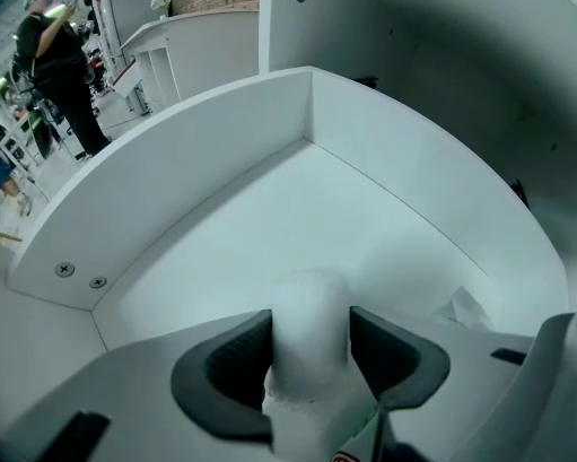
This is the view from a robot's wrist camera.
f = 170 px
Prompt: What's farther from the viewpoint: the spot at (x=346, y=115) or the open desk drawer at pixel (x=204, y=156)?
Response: spot at (x=346, y=115)

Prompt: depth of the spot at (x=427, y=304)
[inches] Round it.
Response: 4

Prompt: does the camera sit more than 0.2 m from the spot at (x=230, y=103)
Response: no

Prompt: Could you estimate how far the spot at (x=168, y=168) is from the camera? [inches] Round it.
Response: 4

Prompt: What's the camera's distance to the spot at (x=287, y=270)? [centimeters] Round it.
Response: 12

